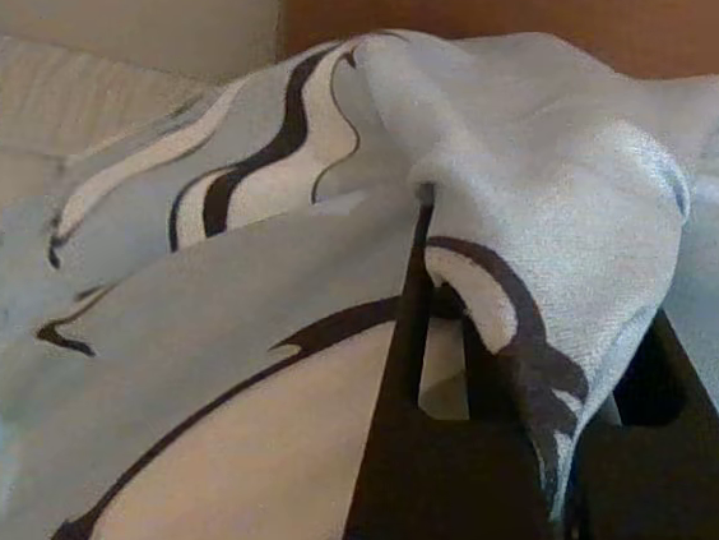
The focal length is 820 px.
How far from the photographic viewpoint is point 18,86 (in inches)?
25.05

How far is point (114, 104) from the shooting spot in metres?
0.638

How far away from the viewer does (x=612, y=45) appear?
0.450m

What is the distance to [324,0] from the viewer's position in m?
0.487

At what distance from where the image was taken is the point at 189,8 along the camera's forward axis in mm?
593

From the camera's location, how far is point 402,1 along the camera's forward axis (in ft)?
1.539
